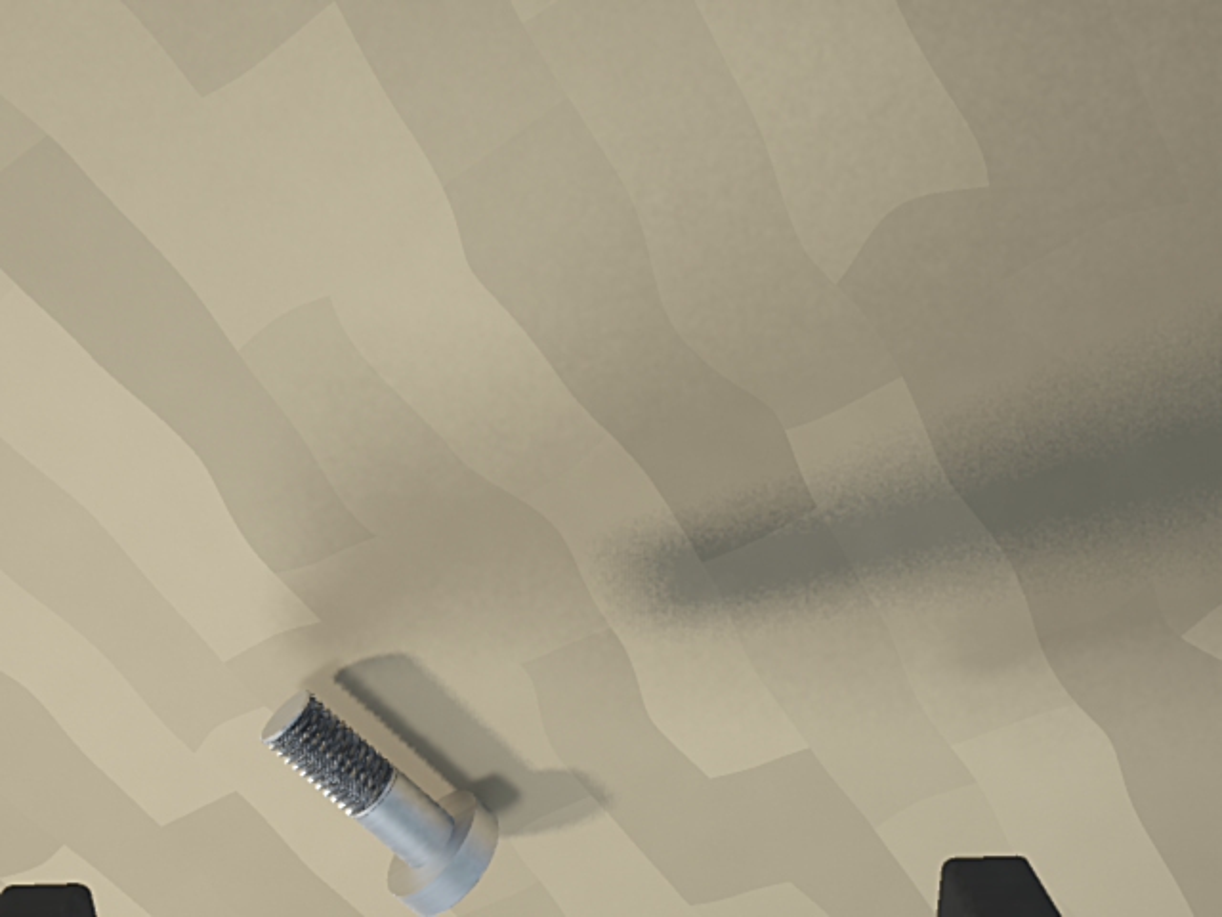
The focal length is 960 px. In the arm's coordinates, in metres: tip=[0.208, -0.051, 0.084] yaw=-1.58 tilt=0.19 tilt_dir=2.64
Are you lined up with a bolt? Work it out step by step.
Bolt: pixel (390, 807)
Where the gripper would land: (568, 642)
Error right in the picture ≈ -0.027 m
Error up in the picture ≈ -0.022 m
Picture right, in the arm's axes = (cos(yaw), sin(yaw)) = (cos(-1.58), sin(-1.58)) = (-0.009, -1.000)
Picture up, in the arm's axes = (-sin(yaw), cos(yaw)) = (1.000, -0.009)
Move = error right × picture right + error up × picture up = -0.027 × (-0.009, -1.000) + (-0.022) × (1.000, -0.009) = (-0.022, 0.027) m
Target = tip + move = (0.208, -0.051) + (-0.022, 0.027) = (0.186, -0.024) m
Length of the move = √((-0.022)² + 0.027²) = 0.035 m
Lined up (within 0.02 m)? 0.035 ≥ 0.02, so no
